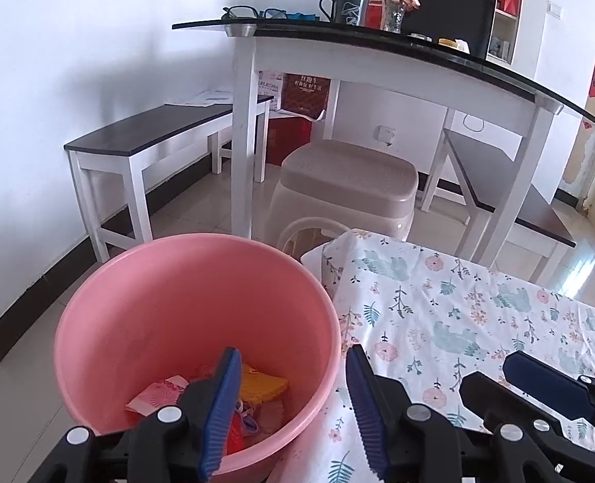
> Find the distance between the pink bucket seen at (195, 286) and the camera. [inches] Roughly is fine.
12 inches
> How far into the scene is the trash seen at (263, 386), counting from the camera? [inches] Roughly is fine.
13 inches
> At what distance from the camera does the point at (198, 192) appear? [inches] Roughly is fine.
60 inches
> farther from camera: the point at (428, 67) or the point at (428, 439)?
the point at (428, 67)
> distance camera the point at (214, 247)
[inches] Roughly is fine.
12 inches
